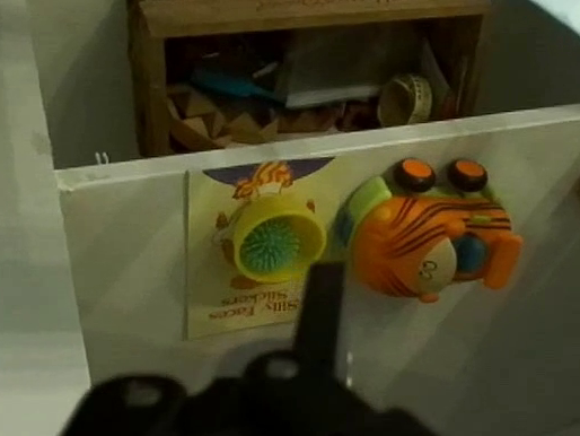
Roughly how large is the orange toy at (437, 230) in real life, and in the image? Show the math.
True size ≈ 11.0 cm
Edge pixels: (354, 273), (498, 200)
Size in the image = √((498 - 354)² + (273 - 200)²) = 161 px
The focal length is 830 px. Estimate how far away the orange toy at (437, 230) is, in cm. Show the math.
Depth = focal length × true size / size in the image = 830 × 11.0 / 161 = 56.7 cm
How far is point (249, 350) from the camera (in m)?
0.60
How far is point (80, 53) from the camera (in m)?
0.70
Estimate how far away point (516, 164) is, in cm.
59.9
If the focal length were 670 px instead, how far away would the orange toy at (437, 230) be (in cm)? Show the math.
Depth = focal length × true size / size in the image = 670 × 11.0 / 161 = 45.8 cm
